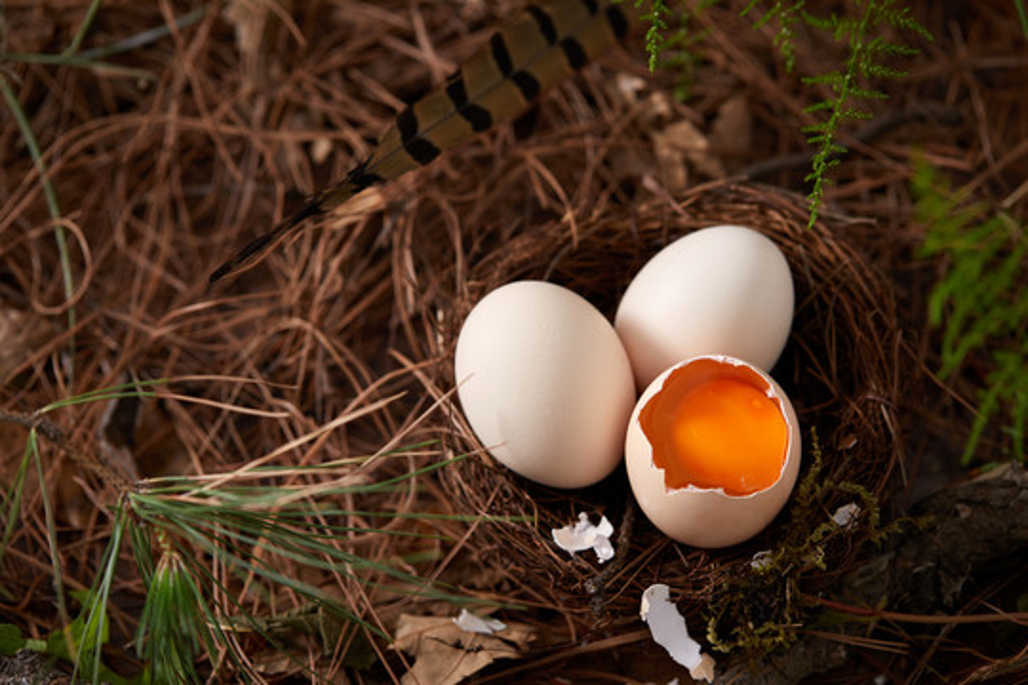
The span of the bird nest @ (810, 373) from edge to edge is 12.4 cm.
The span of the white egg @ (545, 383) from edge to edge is 4.1 cm.
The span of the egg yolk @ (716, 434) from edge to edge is 3.6 cm.
